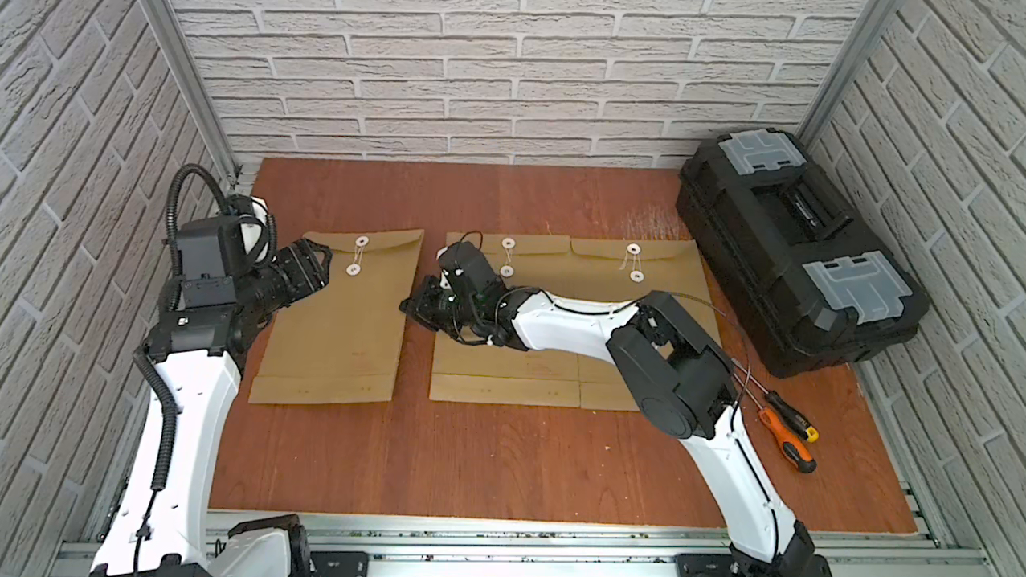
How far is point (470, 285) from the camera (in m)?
0.801
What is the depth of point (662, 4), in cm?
98.4
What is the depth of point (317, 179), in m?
1.215
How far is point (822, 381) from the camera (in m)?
0.944
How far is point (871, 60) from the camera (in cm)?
101.6
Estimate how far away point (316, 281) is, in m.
0.711
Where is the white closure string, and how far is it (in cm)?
(632, 250), 109.6 cm
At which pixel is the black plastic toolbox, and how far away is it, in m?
(763, 219), 0.939 m
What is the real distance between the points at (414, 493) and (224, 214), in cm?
47.2
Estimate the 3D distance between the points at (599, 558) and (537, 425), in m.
0.193
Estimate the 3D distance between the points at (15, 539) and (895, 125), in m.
1.374
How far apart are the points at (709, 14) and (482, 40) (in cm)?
39.4
